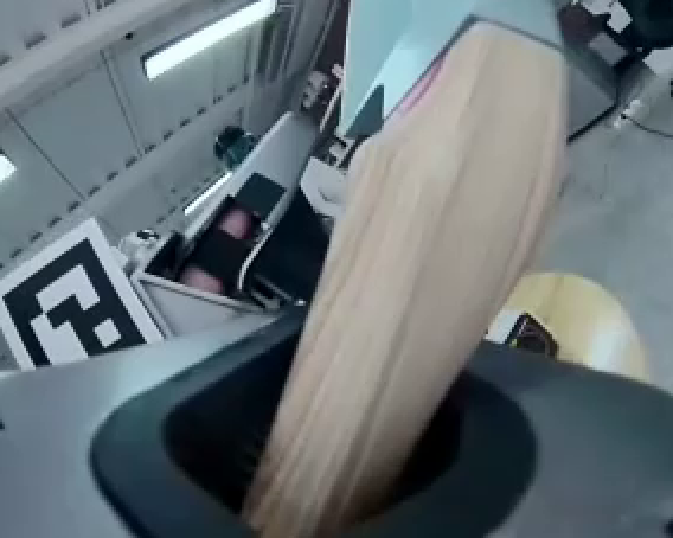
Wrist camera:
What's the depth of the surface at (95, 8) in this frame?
about 1.51 meters
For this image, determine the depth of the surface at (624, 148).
about 1.75 meters
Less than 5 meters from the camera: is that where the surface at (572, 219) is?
yes
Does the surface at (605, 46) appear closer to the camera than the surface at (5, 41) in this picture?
no
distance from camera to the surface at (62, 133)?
about 2.22 meters
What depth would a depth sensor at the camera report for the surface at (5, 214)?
about 2.38 meters
